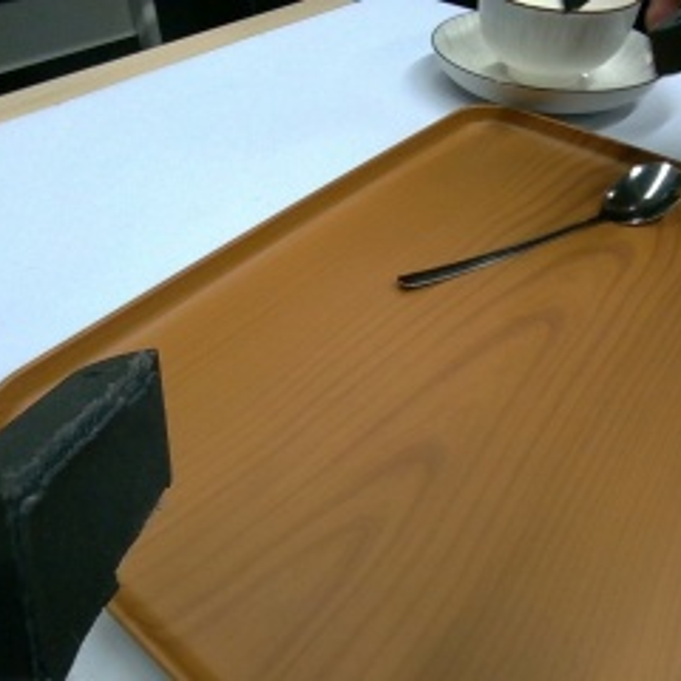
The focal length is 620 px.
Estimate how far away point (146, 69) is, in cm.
54.1
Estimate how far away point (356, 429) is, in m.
0.240
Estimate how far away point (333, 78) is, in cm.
49.0
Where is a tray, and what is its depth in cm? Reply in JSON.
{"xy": [435, 517], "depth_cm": 21.5}
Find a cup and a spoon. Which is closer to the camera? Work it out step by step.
Cup: at (554, 43), depth ≈ 42.7 cm
Spoon: at (645, 194), depth ≈ 34.5 cm
Compare the depths: 34.5 < 42.7
Answer: spoon
